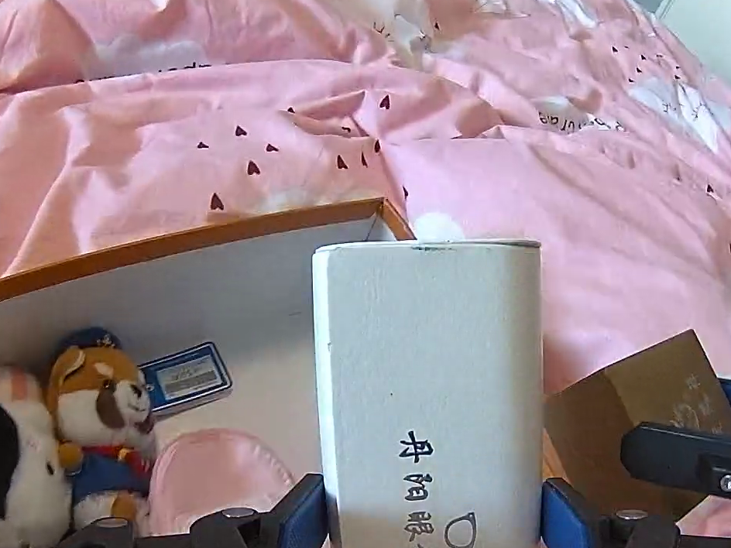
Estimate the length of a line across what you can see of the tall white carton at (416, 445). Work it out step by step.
Physical size ≈ 4.5 cm
Edge pixels: (319, 448), (539, 443)
Apparent size = √((539 - 319)² + (448 - 443)²) = 220 px
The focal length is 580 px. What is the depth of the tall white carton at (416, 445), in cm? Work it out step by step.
Depth = focal length × physical size / apparent size = 580 × 4.5 / 220 = 11.9 cm
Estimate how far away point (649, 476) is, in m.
0.176
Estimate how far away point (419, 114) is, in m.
0.535
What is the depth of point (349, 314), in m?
0.109
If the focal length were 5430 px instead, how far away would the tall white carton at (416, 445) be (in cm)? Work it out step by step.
Depth = focal length × physical size / apparent size = 5430 × 4.5 / 220 = 111.1 cm
